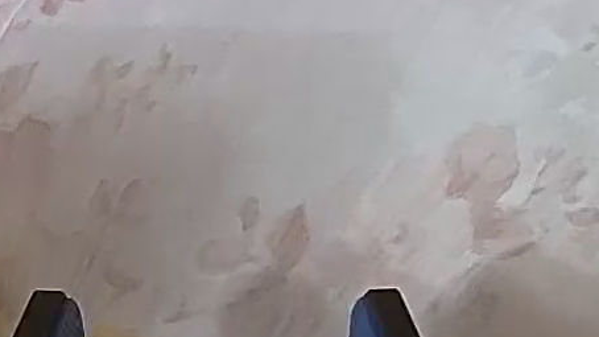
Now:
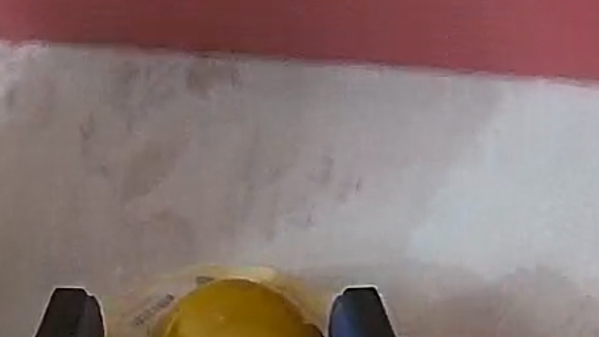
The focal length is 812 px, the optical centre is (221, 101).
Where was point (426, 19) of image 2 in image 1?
out of view
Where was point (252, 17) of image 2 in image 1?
out of view
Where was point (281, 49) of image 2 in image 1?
out of view
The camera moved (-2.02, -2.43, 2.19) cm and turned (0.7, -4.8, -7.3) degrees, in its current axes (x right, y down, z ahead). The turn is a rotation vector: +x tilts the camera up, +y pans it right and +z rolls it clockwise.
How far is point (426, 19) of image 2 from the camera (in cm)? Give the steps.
Match in image 1: out of view, so can't triangulate
Depth ~ 17.9 cm
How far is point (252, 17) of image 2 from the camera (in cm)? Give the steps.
Match in image 1: out of view, so can't triangulate
Depth ~ 19.8 cm
